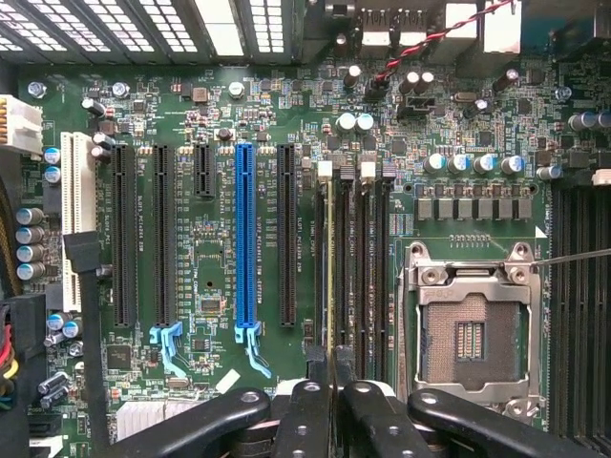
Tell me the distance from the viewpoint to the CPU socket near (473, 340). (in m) Approx. 0.197 m
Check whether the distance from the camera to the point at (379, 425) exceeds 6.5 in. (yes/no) No
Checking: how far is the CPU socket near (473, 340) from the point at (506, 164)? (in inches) Approx. 3.7 in
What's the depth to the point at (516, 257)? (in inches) Approx. 7.8 in
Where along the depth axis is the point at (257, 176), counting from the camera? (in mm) Approx. 194 mm
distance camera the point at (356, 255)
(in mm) Approx. 194 mm
